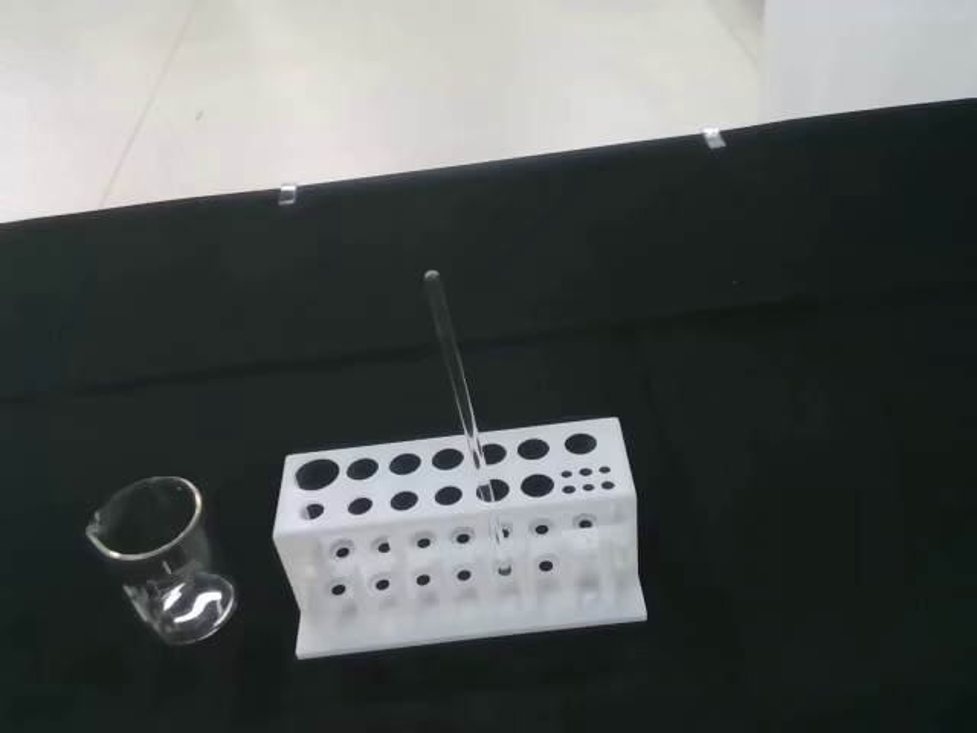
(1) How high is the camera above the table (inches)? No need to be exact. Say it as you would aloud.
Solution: twenty-one inches
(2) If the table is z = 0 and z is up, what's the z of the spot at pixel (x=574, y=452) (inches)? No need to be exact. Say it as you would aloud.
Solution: three inches
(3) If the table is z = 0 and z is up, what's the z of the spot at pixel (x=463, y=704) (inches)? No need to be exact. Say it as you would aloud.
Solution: zero inches
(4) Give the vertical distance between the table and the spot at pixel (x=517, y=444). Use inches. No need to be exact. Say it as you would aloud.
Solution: three inches
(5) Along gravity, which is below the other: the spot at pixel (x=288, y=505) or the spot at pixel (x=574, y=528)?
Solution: the spot at pixel (x=574, y=528)
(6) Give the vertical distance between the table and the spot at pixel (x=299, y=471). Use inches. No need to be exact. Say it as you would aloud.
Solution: three inches
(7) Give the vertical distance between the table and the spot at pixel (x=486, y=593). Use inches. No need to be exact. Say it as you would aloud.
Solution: one inch
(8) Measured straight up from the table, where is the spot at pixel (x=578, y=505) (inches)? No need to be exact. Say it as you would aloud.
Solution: three inches
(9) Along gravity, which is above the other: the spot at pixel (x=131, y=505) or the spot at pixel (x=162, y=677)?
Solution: the spot at pixel (x=131, y=505)
